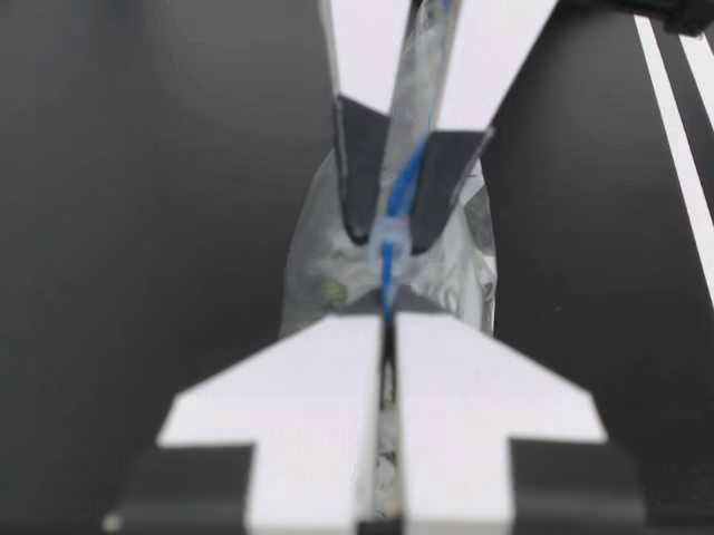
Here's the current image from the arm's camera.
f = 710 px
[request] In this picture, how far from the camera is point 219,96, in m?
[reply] 0.449
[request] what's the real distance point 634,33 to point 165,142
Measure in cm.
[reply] 34.1
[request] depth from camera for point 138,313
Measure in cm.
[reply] 33.4
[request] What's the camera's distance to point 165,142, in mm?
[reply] 419
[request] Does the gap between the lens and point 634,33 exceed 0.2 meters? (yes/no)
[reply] yes
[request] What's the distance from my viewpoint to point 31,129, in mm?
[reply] 425
